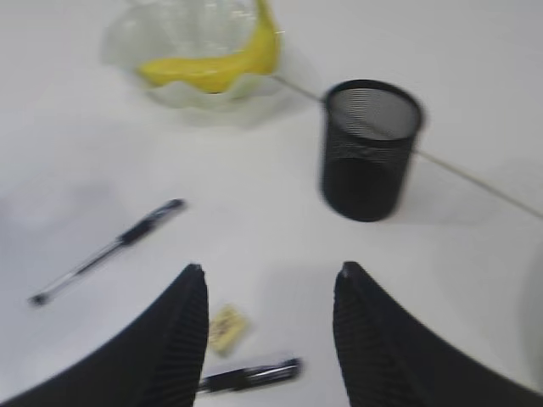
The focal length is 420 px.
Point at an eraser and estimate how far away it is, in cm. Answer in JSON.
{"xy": [226, 327], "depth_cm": 31.0}
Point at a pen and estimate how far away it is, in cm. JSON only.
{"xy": [251, 376], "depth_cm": 29.2}
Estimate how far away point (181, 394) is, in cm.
8.8
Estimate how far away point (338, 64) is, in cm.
57.3
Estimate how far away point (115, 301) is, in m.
0.336
